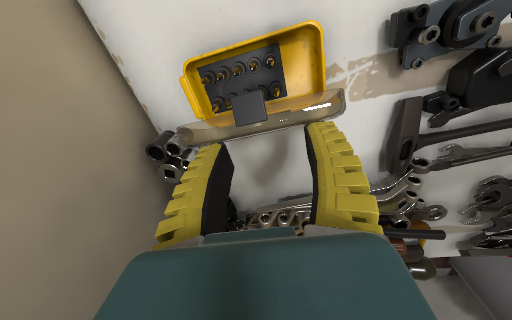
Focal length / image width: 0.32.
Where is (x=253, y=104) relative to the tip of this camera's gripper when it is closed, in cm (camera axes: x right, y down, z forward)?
(-1.0, -2.9, -2.4)

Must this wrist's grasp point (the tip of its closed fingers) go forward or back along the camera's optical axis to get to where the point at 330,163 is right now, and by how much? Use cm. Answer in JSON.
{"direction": "back", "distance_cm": 5.5}

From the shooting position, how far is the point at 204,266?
1.89 inches

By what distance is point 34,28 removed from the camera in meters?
0.133

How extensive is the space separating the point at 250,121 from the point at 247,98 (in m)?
0.015

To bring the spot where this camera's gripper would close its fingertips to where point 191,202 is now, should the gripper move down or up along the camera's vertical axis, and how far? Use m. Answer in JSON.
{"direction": "down", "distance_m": 0.028}

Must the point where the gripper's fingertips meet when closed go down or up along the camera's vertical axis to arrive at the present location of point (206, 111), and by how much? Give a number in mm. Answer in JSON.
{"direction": "up", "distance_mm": 47}

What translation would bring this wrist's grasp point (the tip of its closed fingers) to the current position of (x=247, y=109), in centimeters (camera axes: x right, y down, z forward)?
(-1.3, -2.6, -2.3)

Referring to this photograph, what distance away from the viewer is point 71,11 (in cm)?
16.0

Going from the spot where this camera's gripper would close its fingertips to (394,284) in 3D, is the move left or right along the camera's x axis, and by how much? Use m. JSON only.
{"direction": "right", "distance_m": 0.019}

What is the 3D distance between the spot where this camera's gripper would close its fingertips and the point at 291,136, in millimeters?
94

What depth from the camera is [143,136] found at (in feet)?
0.703

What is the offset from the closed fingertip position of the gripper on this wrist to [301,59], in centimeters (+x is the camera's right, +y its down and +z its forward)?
(3.6, -9.0, 3.4)

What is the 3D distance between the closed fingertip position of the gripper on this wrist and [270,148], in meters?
0.097

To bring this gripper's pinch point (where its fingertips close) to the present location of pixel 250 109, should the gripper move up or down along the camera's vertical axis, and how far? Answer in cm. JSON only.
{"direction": "up", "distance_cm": 2.6}

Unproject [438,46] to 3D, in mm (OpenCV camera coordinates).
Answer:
(152, -95, 150)

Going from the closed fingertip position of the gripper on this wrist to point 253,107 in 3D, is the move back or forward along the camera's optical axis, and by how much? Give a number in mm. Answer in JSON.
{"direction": "back", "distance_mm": 24}

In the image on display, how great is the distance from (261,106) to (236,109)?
17 mm

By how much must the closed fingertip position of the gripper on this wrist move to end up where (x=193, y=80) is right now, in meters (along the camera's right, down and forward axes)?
(-0.071, -0.074, 0.042)

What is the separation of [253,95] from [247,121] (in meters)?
0.017
